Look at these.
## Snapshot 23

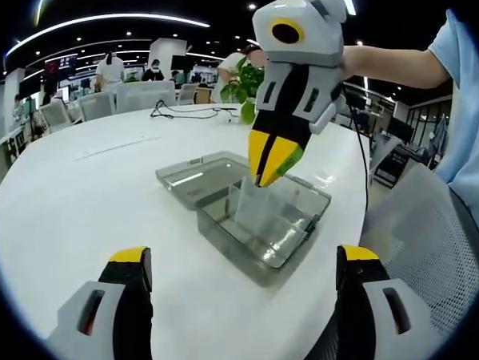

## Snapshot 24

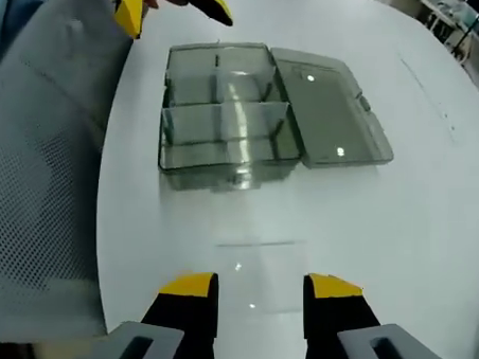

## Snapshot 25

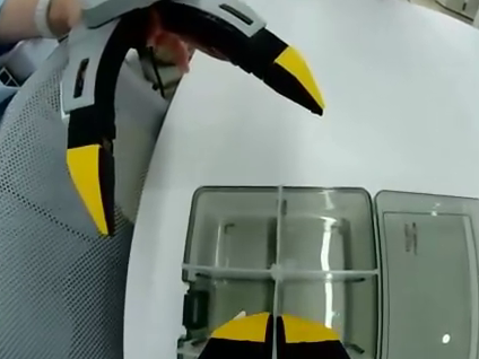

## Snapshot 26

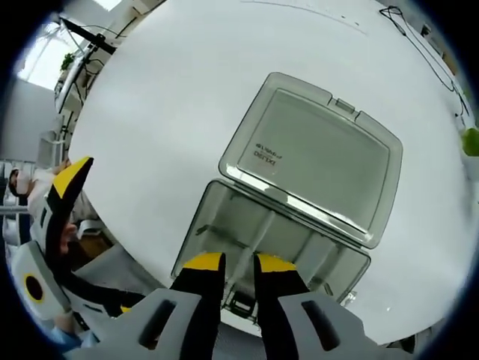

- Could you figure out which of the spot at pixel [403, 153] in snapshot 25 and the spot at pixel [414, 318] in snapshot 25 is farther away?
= spot at pixel [403, 153] in snapshot 25
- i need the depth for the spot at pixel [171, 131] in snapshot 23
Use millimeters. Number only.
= 540
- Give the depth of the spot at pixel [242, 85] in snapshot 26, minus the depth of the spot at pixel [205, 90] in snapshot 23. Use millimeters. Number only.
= -3720
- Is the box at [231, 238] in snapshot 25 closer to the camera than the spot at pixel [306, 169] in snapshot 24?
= Yep.
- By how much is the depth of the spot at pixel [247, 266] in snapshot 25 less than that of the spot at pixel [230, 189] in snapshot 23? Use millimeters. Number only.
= 45
